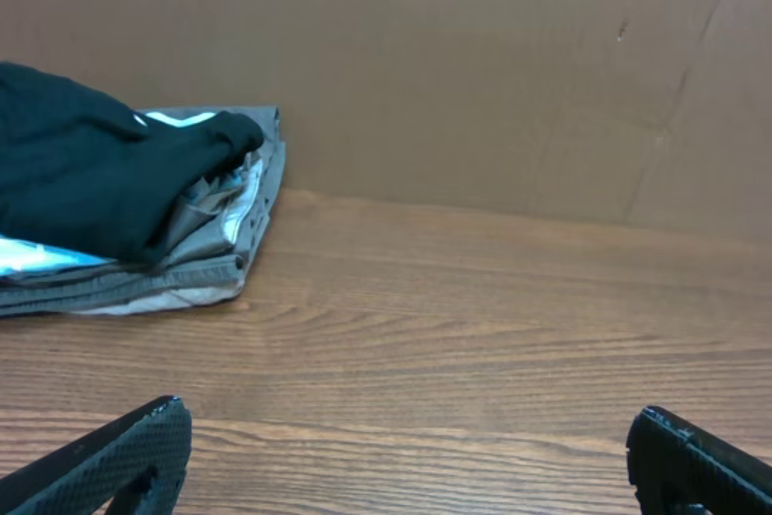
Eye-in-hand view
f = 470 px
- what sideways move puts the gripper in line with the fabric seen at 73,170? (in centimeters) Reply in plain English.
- In the left-right direction, the fabric seen at 73,170 is displaced from the claw by 25 cm left.
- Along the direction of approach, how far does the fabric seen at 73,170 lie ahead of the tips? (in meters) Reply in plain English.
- In the pointing direction, the distance still to close between the jaws and the fabric seen at 73,170 is 0.26 m.
